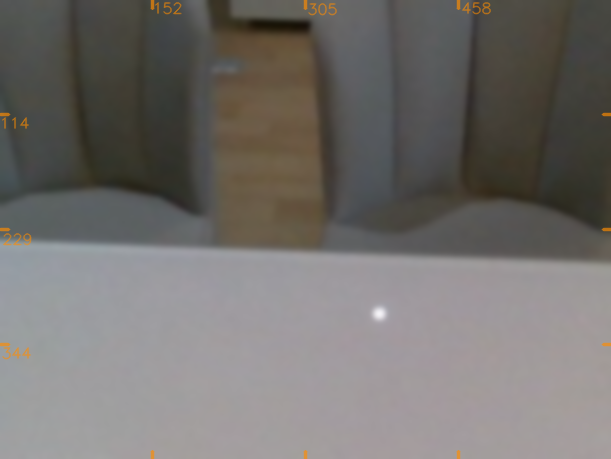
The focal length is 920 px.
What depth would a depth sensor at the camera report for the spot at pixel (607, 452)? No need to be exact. 596 mm
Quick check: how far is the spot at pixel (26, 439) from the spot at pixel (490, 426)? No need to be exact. 314 mm
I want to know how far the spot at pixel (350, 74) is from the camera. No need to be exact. 1171 mm
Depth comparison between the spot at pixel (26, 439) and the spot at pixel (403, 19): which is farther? the spot at pixel (403, 19)
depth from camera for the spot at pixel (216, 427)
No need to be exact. 619 mm
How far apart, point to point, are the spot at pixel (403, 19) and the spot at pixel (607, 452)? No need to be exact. 712 mm
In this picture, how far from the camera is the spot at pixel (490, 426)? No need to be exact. 619 mm
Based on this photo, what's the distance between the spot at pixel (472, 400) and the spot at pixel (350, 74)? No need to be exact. 619 mm
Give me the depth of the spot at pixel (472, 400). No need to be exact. 643 mm
